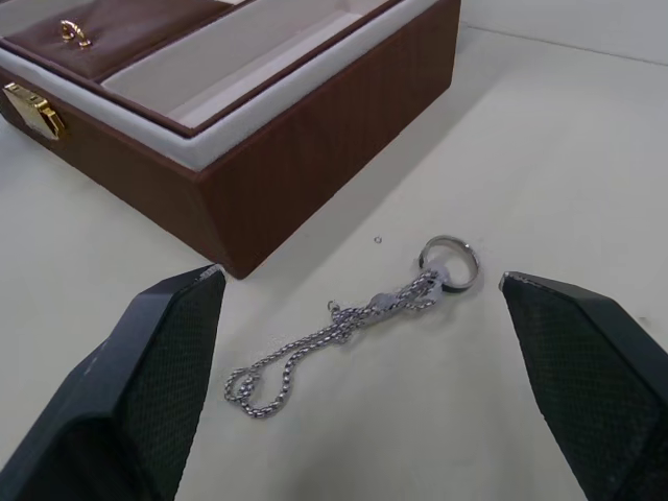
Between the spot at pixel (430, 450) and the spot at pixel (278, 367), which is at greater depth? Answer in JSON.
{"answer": "spot at pixel (278, 367)"}
